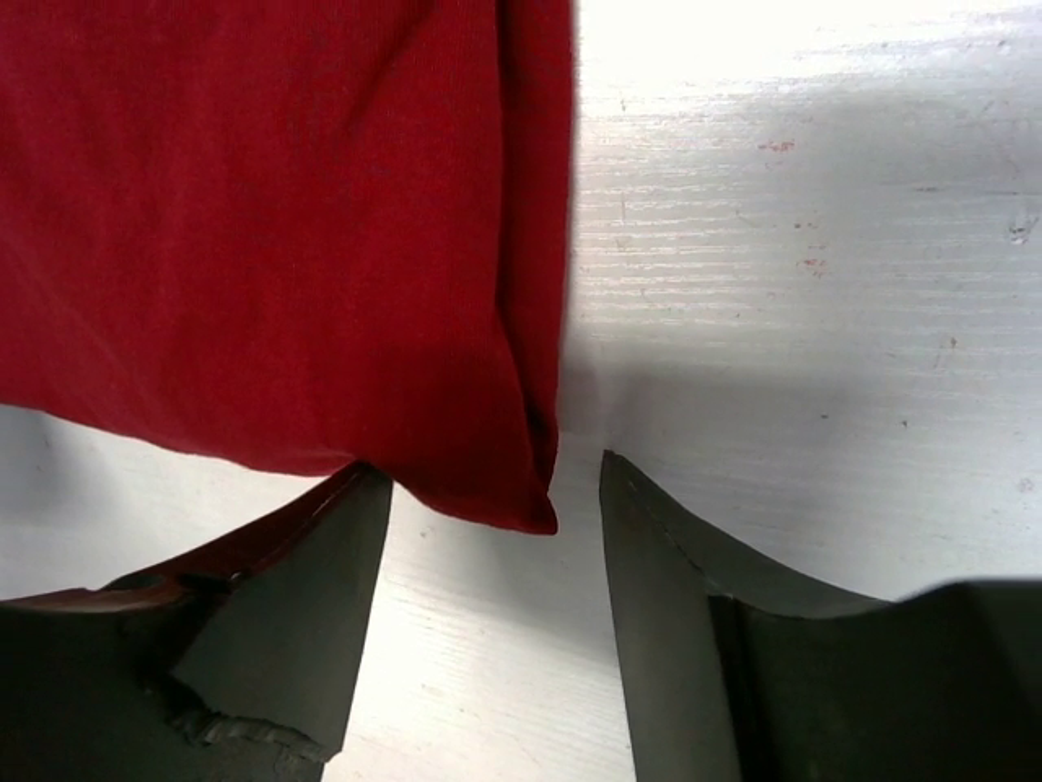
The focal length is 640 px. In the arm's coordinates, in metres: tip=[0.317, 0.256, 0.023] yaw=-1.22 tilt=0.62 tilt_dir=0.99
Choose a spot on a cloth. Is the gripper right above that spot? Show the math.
Cloth: pixel (284, 212)
Going straight down, the gripper lands at: (494, 471)
Error right in the image ≈ -0.051 m
Error up in the image ≈ 0.056 m
Image right, in the arm's axes = (cos(yaw), sin(yaw)) = (cos(-1.22), sin(-1.22)) = (0.344, -0.939)
Image up, in the arm's axes = (-sin(yaw), cos(yaw)) = (0.939, 0.344)
Move = error right · image right + error up · image up = -0.051 · (0.344, -0.939) + 0.056 · (0.939, 0.344) = (0.035, 0.067) m
New position = tip + move = (0.317, 0.256) + (0.035, 0.067) = (0.352, 0.323) m
Length of the move = √(0.035² + 0.067²) = 0.076 m
Lined up (within 0.02 m)? 0.076 ≥ 0.02, so no
